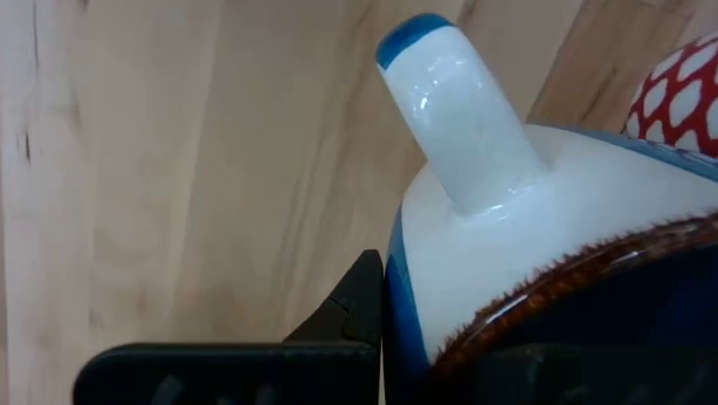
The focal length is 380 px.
the surface at 277,64 to the white handle located at 451,95 dist: 0.12m
camera range to the white handle located at 451,95: 0.06m
the surface at 426,130 distance to camera: 0.06m
the surface at 706,118 or the surface at 291,213 in front: the surface at 706,118
